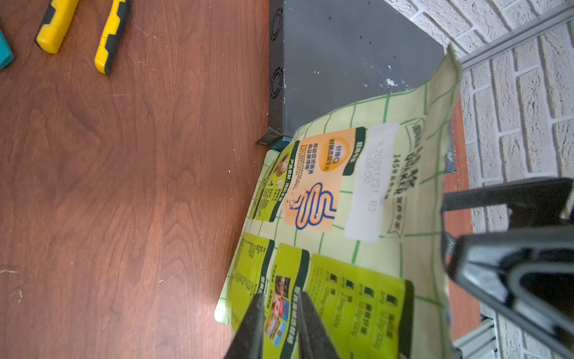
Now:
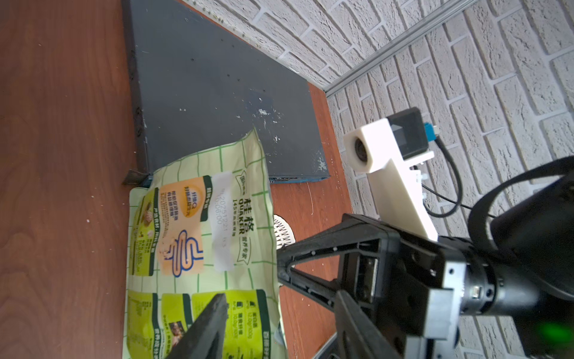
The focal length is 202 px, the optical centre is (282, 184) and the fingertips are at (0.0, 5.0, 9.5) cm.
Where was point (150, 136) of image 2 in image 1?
[287, 97]
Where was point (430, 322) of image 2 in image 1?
out of view
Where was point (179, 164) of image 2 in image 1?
[328, 117]
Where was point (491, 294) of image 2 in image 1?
out of view
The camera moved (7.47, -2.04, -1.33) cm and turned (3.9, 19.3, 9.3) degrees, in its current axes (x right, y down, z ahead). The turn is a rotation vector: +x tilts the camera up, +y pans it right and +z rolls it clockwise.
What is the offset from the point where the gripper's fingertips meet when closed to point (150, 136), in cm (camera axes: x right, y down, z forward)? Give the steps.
In image 1: (287, 97)
Lens distortion: small
With the camera's turn undone = (287, 97) rotated by (-3.9, -19.3, -9.3) degrees = (204, 114)
Shift in x = 204 - 150 = 54 px
Pixels from centre = 204 - 282 = -78 px
Depth = (focal length * move right - pixels from centre * move ahead) / shift = (202 * 7.47 - (-78) * (-1.33)) / 54 = (1508.94 - 103.74) / 54 = 1405.2 / 54 = 26.0 cm
Right of the camera: about -17.1 cm
Down from the camera: about -5.9 cm
From the fingertips = (right, down, depth) - fingertips = (-17.1, -5.9, 26.0) - (0.0, 5.0, 9.5) = (-17.1, -10.9, 16.5) cm
If I closed now, would that point be between the fingertips? no
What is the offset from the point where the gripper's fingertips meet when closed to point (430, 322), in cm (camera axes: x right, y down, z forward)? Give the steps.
In image 1: out of view, so can't triangulate
Estimated depth: about 11.3 cm
Right of the camera: about 8.4 cm
Down from the camera: about 7.3 cm
From the fingertips = (right, down, depth) - fingertips = (8.4, 7.3, 11.3) - (0.0, 5.0, 9.5) = (8.4, 2.3, 1.8) cm
If I closed now, would that point be between the fingertips? no
